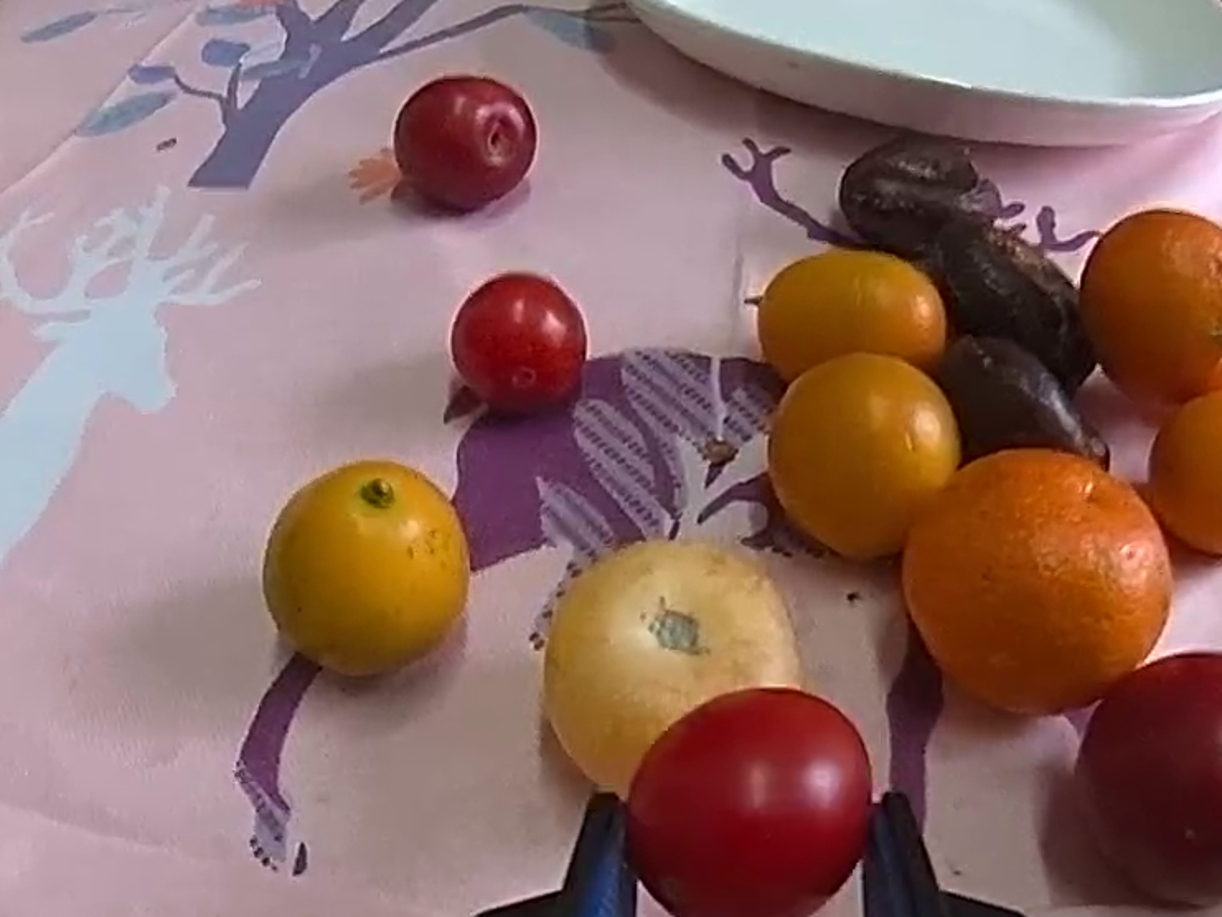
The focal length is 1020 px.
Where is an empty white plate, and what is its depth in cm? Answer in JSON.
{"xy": [927, 4], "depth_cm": 36.8}
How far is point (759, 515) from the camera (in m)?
0.205
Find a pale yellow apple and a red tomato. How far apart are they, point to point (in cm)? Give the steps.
Pale yellow apple: pixel (655, 647), depth ≈ 14.9 cm
Red tomato: pixel (746, 771), depth ≈ 10.8 cm
Difference across the image ≈ 1.7 cm
Depth difference = 14.9 - 10.8 = 4.1 cm
Straight-line distance = √(difference across the image² + depth difference²) = √(1.7² + 4.1²) = 4.4 cm
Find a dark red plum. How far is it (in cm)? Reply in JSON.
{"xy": [1194, 774], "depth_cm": 13.7}
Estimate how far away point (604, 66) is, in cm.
31.7
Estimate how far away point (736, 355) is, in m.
0.232
